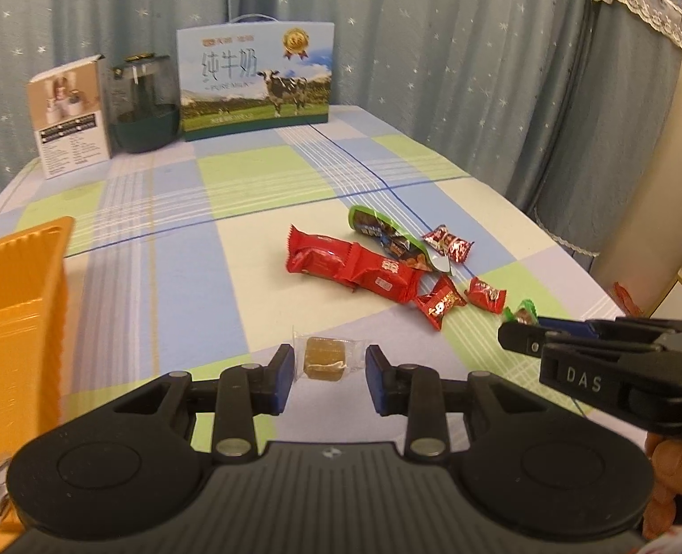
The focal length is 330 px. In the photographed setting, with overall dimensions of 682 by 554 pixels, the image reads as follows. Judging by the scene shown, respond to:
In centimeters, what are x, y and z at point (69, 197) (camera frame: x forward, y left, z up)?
(34.8, 38.7, 11.2)

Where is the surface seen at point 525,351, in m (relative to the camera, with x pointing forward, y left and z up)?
(0.170, -0.108, -0.044)

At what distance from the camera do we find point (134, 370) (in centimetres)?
20.0

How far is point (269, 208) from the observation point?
36.1 centimetres

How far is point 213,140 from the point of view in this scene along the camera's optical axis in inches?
19.72

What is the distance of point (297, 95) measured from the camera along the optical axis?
0.534 meters

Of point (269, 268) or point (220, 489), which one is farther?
point (269, 268)

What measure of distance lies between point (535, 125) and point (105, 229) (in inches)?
55.65

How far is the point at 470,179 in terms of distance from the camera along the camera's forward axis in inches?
18.73

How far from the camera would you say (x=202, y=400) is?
90mm

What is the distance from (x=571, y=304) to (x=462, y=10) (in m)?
0.945

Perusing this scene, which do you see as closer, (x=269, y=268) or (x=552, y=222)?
(x=269, y=268)

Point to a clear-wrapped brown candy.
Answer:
[325,361]

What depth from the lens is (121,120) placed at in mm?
412

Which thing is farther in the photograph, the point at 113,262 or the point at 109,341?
the point at 113,262

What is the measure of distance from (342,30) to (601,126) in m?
0.925

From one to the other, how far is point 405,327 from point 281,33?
0.505m

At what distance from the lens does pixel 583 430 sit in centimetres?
5.6
